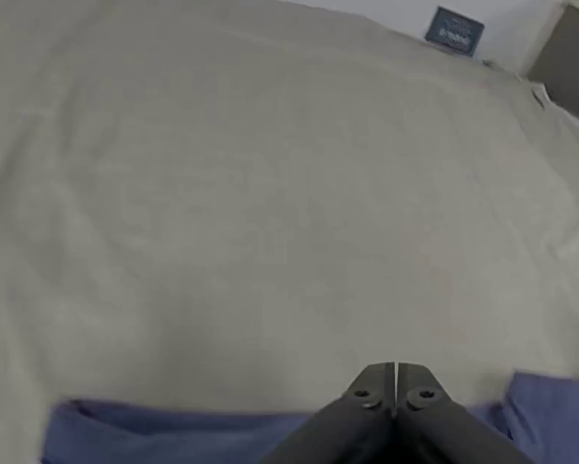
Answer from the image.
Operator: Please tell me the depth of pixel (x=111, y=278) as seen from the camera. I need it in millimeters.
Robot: About 291 millimeters
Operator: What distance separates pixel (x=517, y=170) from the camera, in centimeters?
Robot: About 58.5 centimeters
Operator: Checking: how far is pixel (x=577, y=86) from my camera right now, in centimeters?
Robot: About 90.0 centimeters
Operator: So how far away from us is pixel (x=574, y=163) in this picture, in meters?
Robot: About 0.667 meters
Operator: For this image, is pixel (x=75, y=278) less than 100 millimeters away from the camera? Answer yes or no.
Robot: No
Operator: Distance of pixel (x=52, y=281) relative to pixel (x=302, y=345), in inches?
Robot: About 7.2 inches
